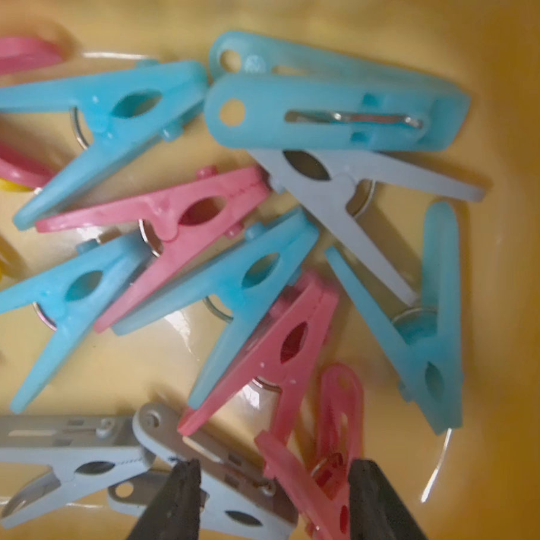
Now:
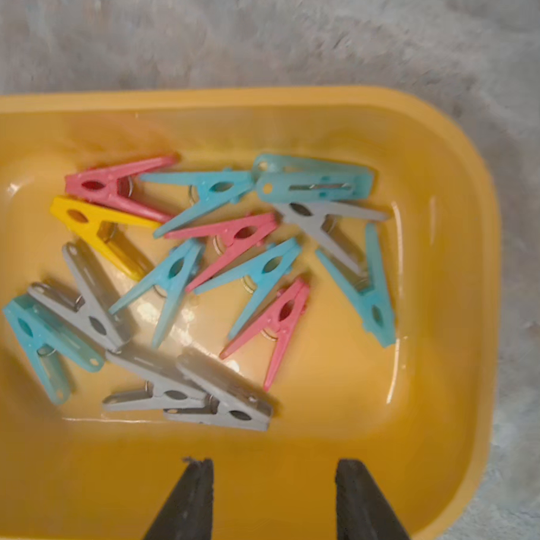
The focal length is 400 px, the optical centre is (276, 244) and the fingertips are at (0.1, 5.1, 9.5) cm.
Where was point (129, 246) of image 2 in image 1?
out of view
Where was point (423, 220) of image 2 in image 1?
out of view
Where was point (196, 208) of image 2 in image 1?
[94, 158]
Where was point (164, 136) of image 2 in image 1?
out of view
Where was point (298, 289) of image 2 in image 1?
[315, 301]
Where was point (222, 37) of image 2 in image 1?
out of view
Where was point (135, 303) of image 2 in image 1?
out of view
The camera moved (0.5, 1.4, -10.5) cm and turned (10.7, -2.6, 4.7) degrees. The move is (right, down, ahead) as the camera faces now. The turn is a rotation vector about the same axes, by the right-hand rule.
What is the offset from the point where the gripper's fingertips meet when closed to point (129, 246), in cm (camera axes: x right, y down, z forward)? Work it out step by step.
Match in image 1: out of view, so can't triangulate
Depth: about 21.5 cm
Right of the camera = (x - centre x) * depth / focal length = (129 - 276) * 21.5 / 400 = -7.9 cm
Down from the camera = (y - centre y) * depth / focal length = (246 - 244) * 21.5 / 400 = 0.1 cm
From the fingertips = (right, down, depth) - fingertips = (-7.9, 0.1, 21.5) - (0.1, 5.1, 9.5) = (-8.0, -5.0, 12.0) cm
Between the fingers? no
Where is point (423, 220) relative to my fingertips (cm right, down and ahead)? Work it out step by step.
Match in image 1: out of view, so can't triangulate
Depth: about 19.6 cm
Right of the camera = (x - centre x) * depth / focal length = (423 - 276) * 19.6 / 400 = 7.2 cm
Down from the camera = (y - centre y) * depth / focal length = (220 - 244) * 19.6 / 400 = -1.2 cm
From the fingertips = (right, down, depth) - fingertips = (7.2, -1.2, 19.6) - (0.1, 5.1, 9.5) = (7.1, -6.3, 10.1) cm
Between the fingers? no
